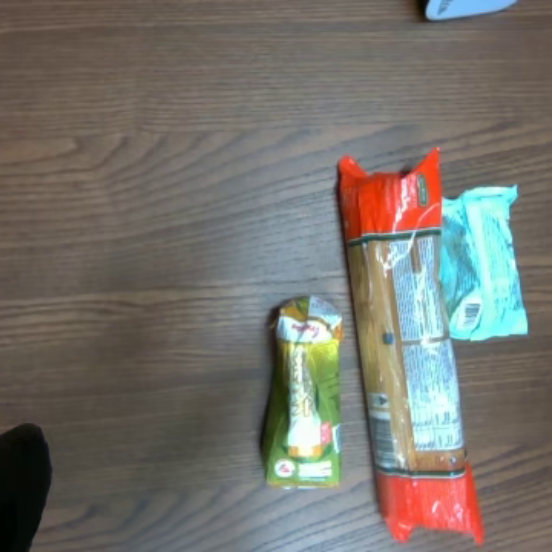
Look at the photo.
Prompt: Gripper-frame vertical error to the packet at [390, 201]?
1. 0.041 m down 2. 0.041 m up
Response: 1

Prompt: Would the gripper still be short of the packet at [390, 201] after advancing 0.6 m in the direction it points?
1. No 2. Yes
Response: 1

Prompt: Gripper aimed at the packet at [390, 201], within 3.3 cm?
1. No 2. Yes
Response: 1

